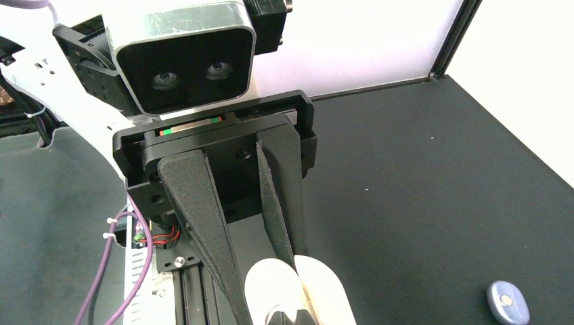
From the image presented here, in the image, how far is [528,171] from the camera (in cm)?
60.5

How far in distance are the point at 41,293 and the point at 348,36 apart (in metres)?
0.77

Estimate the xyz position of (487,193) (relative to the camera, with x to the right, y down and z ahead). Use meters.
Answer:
(0.398, 0.058, 0.567)

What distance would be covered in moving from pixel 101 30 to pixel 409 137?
61.1 centimetres

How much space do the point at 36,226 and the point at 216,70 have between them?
575mm

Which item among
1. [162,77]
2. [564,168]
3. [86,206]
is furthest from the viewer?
[564,168]

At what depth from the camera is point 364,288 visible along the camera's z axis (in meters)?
0.45

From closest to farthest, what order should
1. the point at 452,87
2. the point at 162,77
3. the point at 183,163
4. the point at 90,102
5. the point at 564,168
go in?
the point at 162,77
the point at 183,163
the point at 90,102
the point at 564,168
the point at 452,87

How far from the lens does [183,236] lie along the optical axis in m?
0.48

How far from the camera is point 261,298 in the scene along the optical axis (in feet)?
0.37

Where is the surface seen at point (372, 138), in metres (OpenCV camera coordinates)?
(0.198, -0.056, 0.655)

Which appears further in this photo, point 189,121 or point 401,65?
point 401,65

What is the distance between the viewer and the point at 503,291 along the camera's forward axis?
0.43m

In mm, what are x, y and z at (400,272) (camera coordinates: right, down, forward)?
(186, 174, 464)

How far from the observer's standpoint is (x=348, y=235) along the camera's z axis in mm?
502

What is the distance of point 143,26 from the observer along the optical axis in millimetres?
83

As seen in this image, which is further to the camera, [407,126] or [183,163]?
[407,126]

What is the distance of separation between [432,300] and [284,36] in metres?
0.58

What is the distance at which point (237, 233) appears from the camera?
0.50 m

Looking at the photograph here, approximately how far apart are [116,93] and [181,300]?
32.7cm

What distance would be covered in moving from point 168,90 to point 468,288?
0.52 metres

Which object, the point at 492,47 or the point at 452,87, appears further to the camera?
the point at 452,87

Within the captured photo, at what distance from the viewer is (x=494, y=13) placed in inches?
26.72
